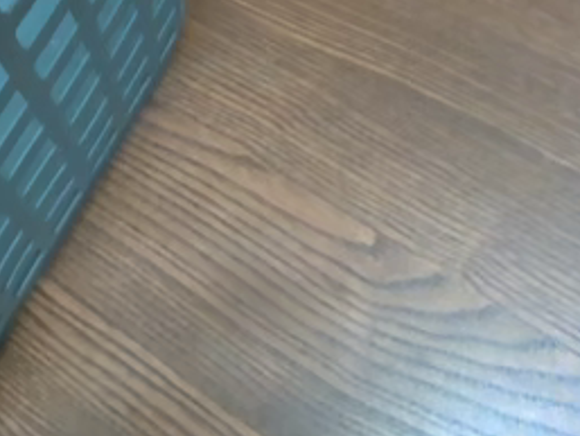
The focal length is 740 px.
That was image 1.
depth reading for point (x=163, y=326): 400 mm
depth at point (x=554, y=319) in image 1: 404 mm
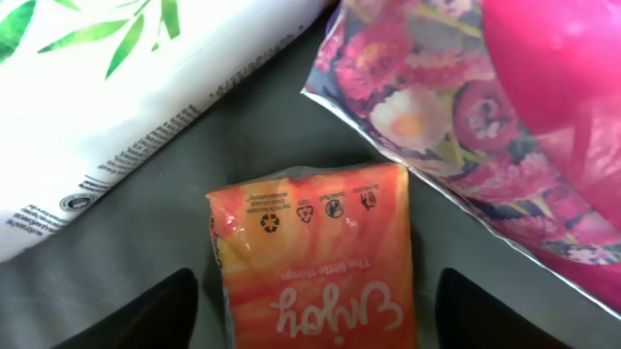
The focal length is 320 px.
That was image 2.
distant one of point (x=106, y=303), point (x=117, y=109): Point (x=106, y=303)
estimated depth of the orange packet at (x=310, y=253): 85 mm
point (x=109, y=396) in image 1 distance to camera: 388 mm
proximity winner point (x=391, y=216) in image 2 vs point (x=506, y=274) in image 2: Point (x=391, y=216) in image 2
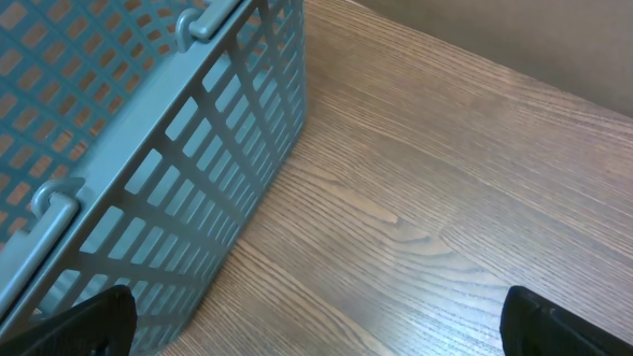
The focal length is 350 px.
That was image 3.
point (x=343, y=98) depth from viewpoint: 478 mm
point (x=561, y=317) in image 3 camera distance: 71 mm
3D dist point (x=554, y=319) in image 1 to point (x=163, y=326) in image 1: 204 mm
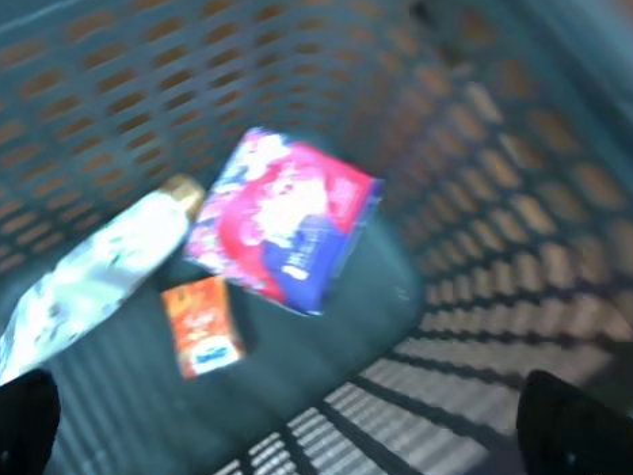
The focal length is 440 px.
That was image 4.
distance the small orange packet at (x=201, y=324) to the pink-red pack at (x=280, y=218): 107 mm
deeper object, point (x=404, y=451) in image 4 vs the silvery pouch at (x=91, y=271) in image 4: The silvery pouch at (x=91, y=271) in image 4
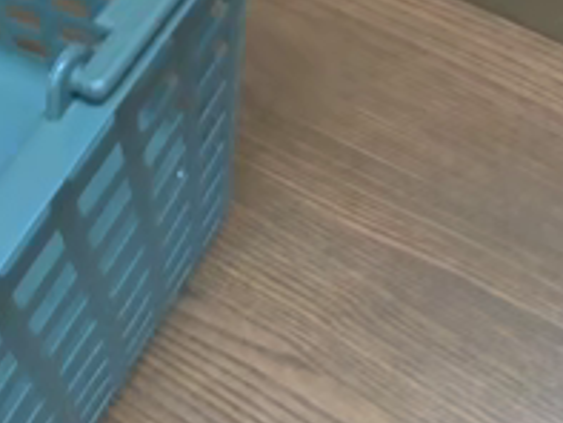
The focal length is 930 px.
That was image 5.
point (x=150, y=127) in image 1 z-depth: 436 mm
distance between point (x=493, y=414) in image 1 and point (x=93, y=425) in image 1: 203 mm
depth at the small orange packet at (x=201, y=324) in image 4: 352 mm
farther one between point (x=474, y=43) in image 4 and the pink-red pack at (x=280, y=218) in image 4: The pink-red pack at (x=280, y=218) in image 4
